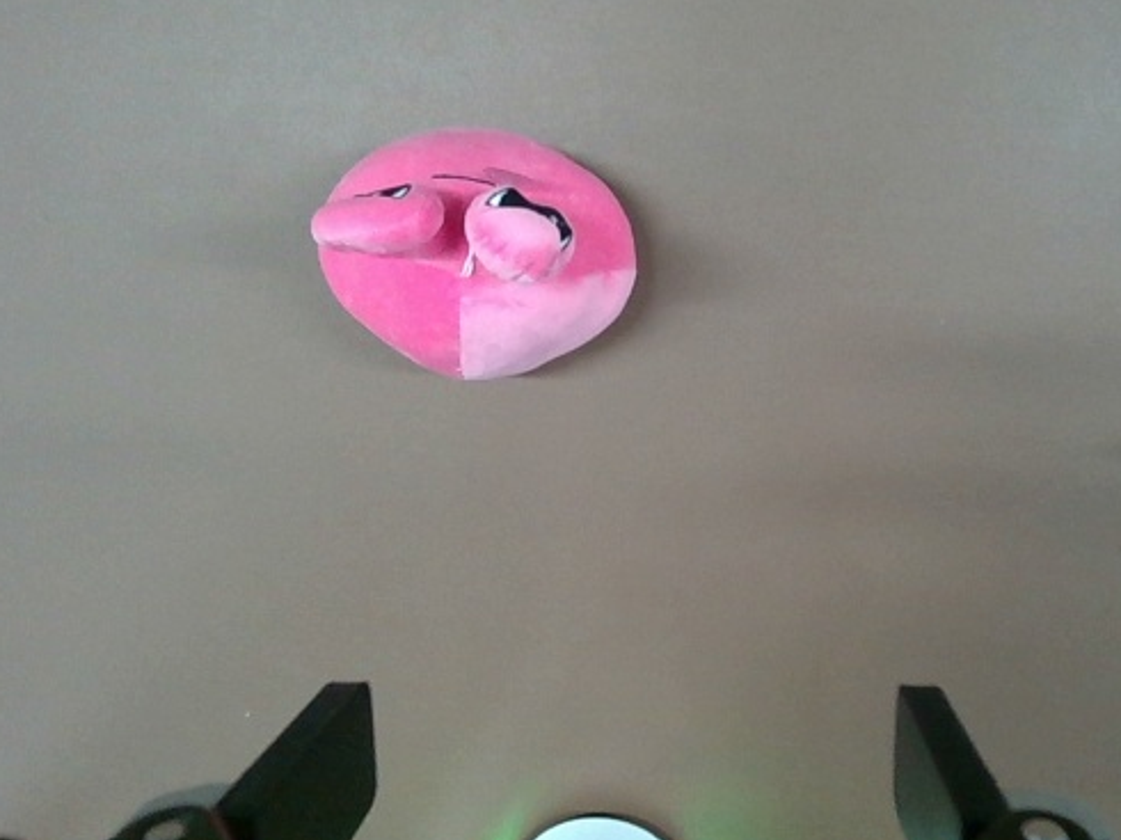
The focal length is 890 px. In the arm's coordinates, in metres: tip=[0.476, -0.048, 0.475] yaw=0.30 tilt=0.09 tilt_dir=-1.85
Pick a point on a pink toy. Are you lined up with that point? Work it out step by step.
Pink toy: pixel (479, 250)
Going straight down, the gripper lands at: (707, 390)
Offset right in the picture ≈ -0.104 m
Offset up in the picture ≈ 0.097 m
Picture right, in the arm's axes = (cos(yaw), sin(yaw)) = (cos(0.30), sin(0.30)) = (0.955, 0.296)
Picture up, in the arm's axes = (-sin(yaw), cos(yaw)) = (-0.296, 0.955)
Move = offset right · picture right + offset up · picture up = -0.104 · (0.955, 0.296) + 0.097 · (-0.296, 0.955) = (-0.128, 0.062) m
New position = tip + move = (0.476, -0.048) + (-0.128, 0.062) = (0.348, 0.014) m
Distance to move = √((-0.128)² + 0.062²) = 0.142 m
Lined up (within 0.02 m)? 0.142 ≥ 0.02, so no
